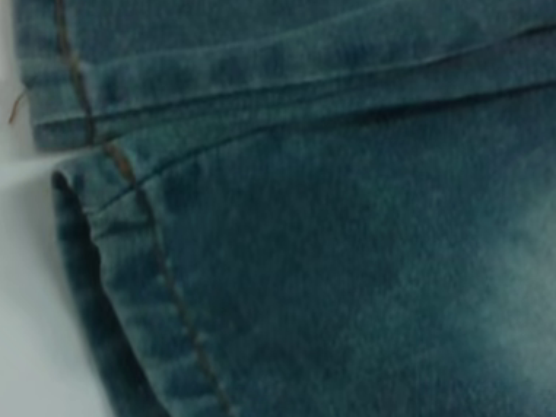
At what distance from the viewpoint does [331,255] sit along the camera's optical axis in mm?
217

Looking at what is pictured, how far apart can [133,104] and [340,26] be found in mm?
53

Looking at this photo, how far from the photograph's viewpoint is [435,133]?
0.774ft

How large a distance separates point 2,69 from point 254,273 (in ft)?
0.284

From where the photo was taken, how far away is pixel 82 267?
0.209m

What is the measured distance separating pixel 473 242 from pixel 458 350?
0.029 m

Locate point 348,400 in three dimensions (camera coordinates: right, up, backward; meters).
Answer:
(0.016, -0.044, -0.204)

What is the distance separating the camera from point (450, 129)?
23.7 cm

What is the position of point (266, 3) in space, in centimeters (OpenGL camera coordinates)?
(-0.3, 5.5, -24.7)

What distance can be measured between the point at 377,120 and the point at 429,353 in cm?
6.3

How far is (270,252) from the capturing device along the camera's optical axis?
0.214 meters

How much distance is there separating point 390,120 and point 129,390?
97 millimetres

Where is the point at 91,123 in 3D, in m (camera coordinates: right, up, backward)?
(-0.045, 0.021, -0.216)

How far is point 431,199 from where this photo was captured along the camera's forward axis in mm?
228

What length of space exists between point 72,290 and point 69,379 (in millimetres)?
21

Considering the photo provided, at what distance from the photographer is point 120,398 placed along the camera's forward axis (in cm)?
19.9

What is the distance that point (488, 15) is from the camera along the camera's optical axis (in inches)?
8.89

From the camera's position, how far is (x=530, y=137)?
24.0 cm
